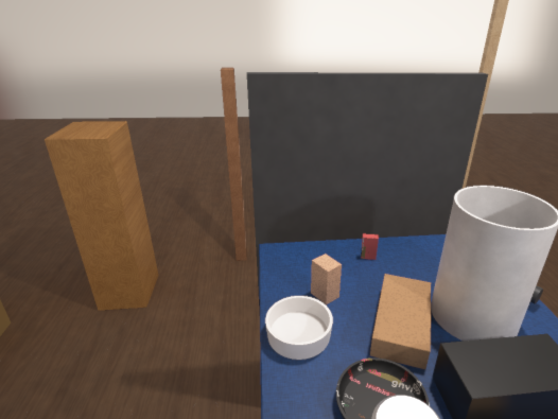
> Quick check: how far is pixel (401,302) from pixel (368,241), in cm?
17.4
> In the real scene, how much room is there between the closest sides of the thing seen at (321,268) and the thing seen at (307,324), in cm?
2.9
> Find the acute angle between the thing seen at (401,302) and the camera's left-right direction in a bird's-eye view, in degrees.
69
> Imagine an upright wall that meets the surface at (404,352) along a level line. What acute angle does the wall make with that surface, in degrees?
0
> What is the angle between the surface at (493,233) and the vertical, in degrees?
0
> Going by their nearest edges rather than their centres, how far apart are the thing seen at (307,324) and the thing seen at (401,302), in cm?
6.2
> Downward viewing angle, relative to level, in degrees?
28
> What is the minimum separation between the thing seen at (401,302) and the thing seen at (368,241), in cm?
9.4
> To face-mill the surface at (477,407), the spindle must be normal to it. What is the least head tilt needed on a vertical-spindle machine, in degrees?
90
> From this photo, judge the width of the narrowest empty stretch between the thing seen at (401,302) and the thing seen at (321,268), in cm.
7.1
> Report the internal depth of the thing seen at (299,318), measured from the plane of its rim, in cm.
2.8
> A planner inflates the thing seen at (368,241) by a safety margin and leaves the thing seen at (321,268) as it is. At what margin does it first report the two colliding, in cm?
11.9
